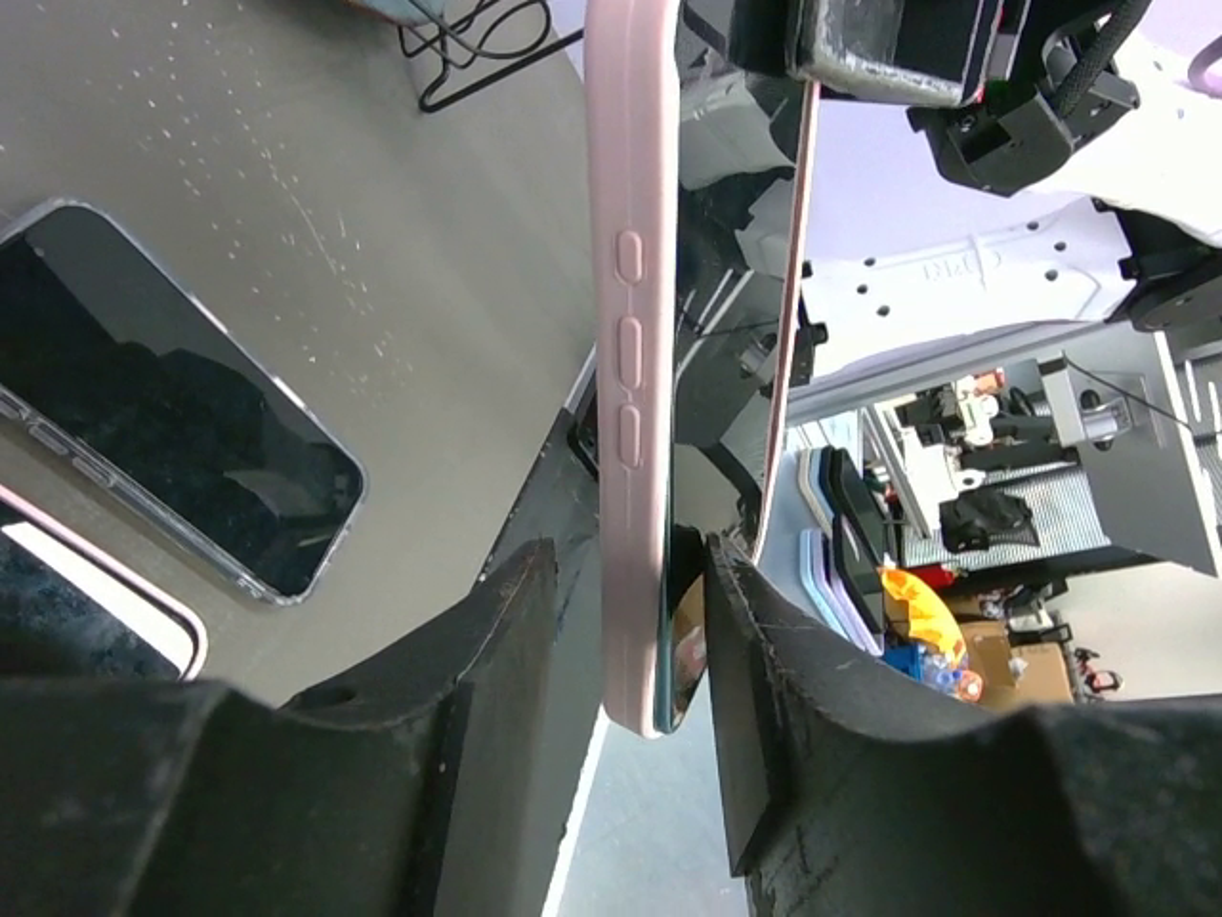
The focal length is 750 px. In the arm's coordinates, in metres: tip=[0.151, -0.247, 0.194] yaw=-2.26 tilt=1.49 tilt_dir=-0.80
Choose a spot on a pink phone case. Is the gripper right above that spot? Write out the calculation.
Pink phone case: at (631, 33)
Spot straight below the gripper: (625, 555)
Error right in the image ~ -0.070 m
Error up in the image ~ 0.032 m
Image right, in the arm's axes = (cos(yaw), sin(yaw)) = (cos(-2.26), sin(-2.26)) = (-0.636, -0.772)
Image up, in the arm's axes = (-sin(yaw), cos(yaw)) = (0.772, -0.636)
Move = error right * image right + error up * image up = -0.070 * (-0.636, -0.772) + 0.032 * (0.772, -0.636) = (0.069, 0.034) m
New position = tip + move = (0.151, -0.247) + (0.069, 0.034) = (0.220, -0.213) m
Length of the move = sqrt(0.069**2 + 0.034**2) = 0.077 m
Lined up (within 0.02 m)? 0.077 >= 0.02, so no
